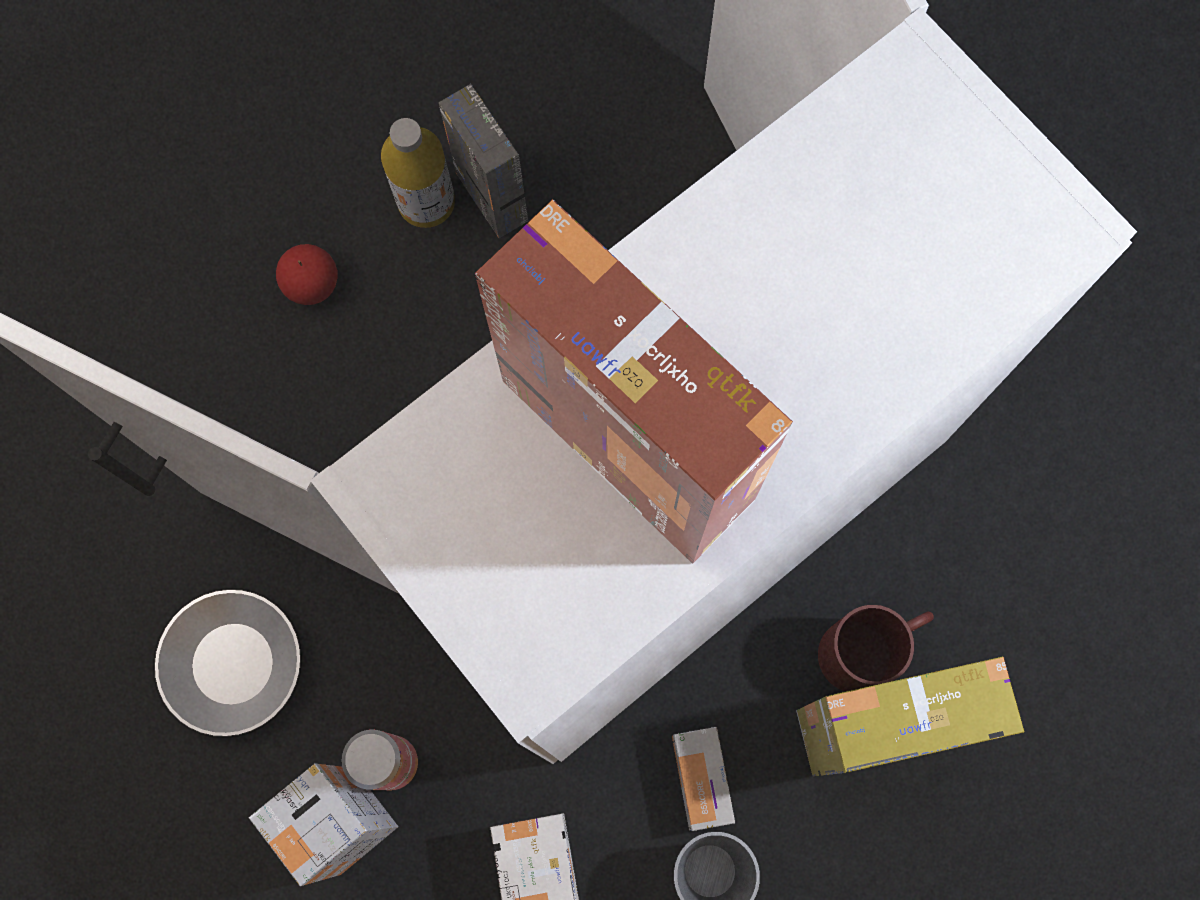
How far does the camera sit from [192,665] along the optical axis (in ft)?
4.86

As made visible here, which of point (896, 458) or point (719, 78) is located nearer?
point (896, 458)

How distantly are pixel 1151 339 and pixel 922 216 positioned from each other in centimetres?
67.7

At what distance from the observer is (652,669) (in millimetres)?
1220

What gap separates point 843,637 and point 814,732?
0.446 ft

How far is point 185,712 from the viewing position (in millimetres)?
1456

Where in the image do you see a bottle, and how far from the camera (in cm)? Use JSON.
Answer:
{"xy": [418, 174], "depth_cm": 147.1}

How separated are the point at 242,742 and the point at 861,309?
817 millimetres

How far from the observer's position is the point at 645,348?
754 millimetres

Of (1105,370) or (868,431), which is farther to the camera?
(1105,370)

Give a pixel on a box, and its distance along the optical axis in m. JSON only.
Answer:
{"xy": [322, 824], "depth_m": 1.260}

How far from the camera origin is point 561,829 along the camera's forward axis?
4.518 feet

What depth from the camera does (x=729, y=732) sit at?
1.47m

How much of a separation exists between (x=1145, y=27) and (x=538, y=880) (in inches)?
44.18

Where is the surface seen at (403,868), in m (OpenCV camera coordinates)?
(-0.191, 0.407, 1.440)

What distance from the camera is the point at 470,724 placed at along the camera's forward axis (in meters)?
1.47

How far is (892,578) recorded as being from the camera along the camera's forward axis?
1.50 meters

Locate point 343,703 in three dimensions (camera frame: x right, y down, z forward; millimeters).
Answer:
(-256, 253, 1477)

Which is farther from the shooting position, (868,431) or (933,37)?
(933,37)
